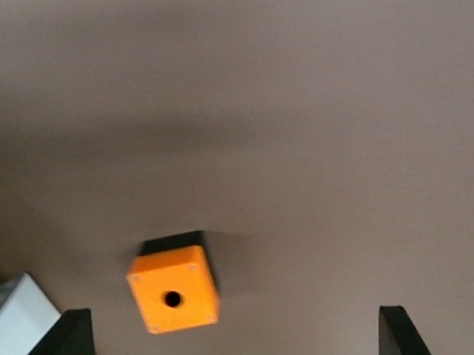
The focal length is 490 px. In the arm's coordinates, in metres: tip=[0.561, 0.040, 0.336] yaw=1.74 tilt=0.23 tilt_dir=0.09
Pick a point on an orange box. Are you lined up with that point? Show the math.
Orange box: pixel (171, 280)
Going straight down, the gripper lands at: (259, 82)
Gap right in the picture ≈ -0.091 m
Gap up in the picture ≈ -0.191 m
Picture right, in the arm's axes = (cos(yaw), sin(yaw)) = (cos(1.74), sin(1.74)) = (-0.168, 0.986)
Picture up, in the arm's axes = (-sin(yaw), cos(yaw)) = (-0.986, -0.168)
Move = gap right × picture right + gap up × picture up = -0.091 × (-0.168, 0.986) + (-0.191) × (-0.986, -0.168) = (0.204, -0.058) m
Target = tip + move = (0.561, 0.040) + (0.204, -0.058) = (0.765, -0.018) m
Distance to move = √(0.204² + (-0.058)²) = 0.212 m
Lined up (within 0.02 m)? 0.212 ≥ 0.02, so no
